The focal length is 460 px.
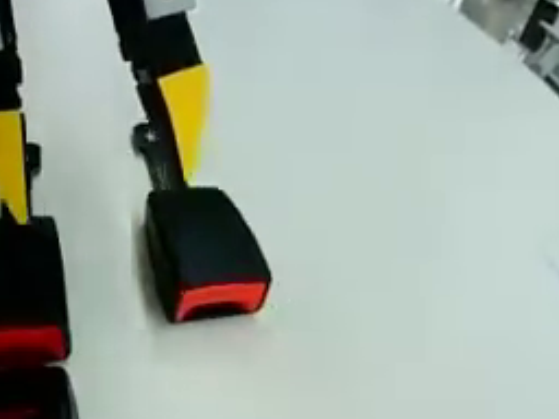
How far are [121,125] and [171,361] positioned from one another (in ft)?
0.607

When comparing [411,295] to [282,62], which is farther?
[282,62]

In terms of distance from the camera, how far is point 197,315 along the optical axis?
0.725ft

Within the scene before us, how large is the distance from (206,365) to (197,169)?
0.141 metres

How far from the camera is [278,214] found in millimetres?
302

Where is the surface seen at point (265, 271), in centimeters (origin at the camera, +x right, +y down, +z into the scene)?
(-0.7, 3.0, 22.2)

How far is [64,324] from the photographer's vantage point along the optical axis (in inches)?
6.71

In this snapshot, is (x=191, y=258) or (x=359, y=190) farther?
(x=359, y=190)

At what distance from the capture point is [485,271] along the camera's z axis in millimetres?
348

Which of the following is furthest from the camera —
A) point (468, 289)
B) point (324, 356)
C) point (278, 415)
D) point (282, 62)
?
point (282, 62)

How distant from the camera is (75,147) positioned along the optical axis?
28.7cm

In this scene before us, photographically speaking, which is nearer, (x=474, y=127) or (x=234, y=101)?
(x=234, y=101)

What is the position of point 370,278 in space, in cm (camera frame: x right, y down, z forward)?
(5.9, 4.2, 29.3)

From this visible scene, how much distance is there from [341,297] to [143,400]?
0.438ft

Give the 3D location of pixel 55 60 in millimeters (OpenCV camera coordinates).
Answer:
(-186, -139, 360)

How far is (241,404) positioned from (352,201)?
7.10 inches

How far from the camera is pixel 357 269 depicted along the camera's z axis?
29.4cm

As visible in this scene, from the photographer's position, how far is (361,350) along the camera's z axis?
25.2cm

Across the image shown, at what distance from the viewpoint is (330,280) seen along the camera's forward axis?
0.916 ft

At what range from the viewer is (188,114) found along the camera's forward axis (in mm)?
186

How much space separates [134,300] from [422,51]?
2.061 ft

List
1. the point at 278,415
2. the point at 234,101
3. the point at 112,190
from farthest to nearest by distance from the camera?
the point at 234,101
the point at 112,190
the point at 278,415

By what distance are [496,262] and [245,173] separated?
0.733ft
